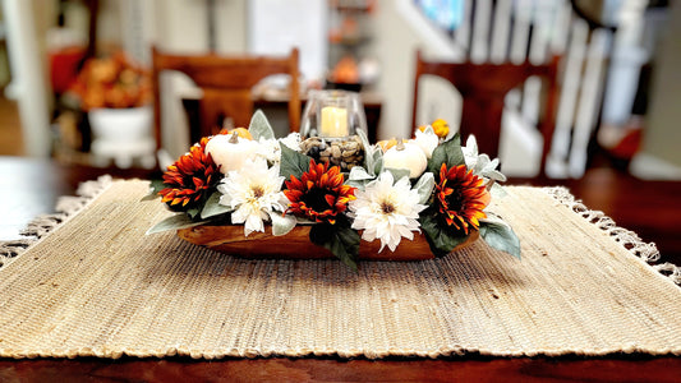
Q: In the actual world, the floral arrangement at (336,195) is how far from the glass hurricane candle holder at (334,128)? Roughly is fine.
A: It comes to 23 cm.
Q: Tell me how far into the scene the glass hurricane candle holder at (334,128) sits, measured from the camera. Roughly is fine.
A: 115 cm, roughly.
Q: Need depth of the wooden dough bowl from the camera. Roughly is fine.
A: Looks like 102 cm.
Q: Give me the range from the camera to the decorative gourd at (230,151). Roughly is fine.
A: 101 cm from the camera.
